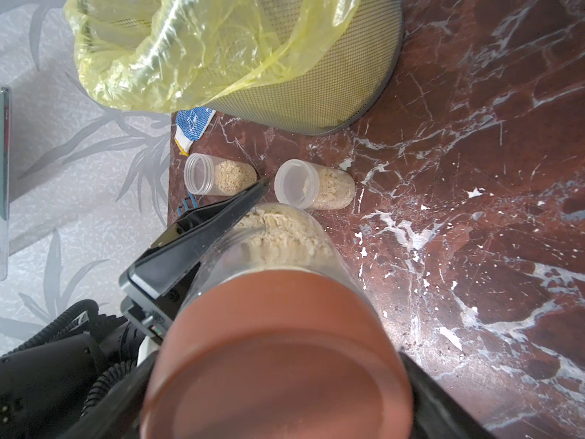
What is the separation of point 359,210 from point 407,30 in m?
0.219

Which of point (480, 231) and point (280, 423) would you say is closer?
point (280, 423)

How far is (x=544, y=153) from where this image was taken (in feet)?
0.840

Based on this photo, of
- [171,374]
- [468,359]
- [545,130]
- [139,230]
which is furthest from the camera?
[139,230]

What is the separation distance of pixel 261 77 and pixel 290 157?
246mm

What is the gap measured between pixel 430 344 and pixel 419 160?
0.700ft

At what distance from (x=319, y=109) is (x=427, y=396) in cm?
28.2

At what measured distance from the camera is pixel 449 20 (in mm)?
296

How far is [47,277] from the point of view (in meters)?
0.578

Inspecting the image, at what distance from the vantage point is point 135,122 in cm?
68.1

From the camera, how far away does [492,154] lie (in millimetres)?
278

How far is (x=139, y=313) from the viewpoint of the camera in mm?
134

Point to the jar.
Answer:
(275, 246)

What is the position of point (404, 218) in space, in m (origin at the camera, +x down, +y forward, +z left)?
(-0.001, 0.330, -0.144)

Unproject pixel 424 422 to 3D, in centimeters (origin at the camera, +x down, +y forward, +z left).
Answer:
(5.7, 7.7, -3.9)

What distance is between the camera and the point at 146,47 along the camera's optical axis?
0.465 feet

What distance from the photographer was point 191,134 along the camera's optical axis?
1.976 ft

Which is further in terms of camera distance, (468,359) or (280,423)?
(468,359)
